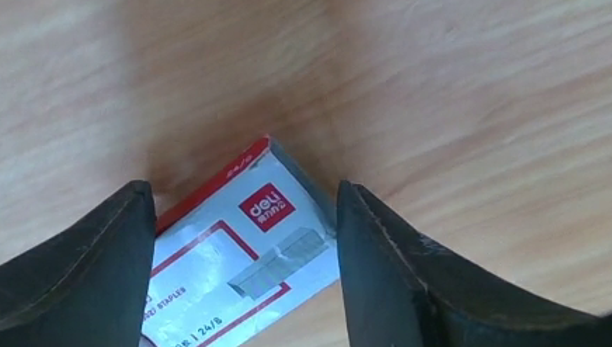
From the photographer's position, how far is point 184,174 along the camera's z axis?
0.496ft

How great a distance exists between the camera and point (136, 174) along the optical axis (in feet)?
0.492

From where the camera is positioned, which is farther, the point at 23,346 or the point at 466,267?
the point at 466,267

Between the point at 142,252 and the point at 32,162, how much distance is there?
0.042 metres

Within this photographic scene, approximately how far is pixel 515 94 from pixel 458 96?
1.4cm

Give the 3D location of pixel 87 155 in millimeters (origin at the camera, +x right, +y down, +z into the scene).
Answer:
(-55, -5, 146)

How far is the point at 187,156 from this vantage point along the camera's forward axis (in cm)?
14.9

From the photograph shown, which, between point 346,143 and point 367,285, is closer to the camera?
point 367,285

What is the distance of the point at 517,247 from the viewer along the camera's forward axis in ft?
0.554

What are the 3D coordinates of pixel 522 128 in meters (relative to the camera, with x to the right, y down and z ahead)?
(0.053, -0.011, 0.152)

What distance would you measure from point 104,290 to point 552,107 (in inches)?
4.40

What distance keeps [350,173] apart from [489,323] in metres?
0.095

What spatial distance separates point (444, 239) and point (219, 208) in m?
0.062

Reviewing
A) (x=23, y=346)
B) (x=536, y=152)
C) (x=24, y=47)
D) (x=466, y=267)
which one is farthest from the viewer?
(x=536, y=152)

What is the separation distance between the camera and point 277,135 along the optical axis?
5.83 inches

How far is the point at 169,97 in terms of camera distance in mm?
141

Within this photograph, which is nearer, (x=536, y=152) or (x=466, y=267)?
(x=466, y=267)

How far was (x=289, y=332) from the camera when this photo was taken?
0.177m

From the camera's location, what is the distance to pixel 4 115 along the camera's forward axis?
0.140 metres

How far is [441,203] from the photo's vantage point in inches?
6.32

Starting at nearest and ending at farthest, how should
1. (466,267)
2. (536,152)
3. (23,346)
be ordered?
1. (23,346)
2. (466,267)
3. (536,152)

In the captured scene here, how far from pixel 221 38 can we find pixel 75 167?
50 millimetres

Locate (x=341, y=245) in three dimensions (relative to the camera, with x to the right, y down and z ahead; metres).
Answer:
(0.008, 0.016, 0.143)
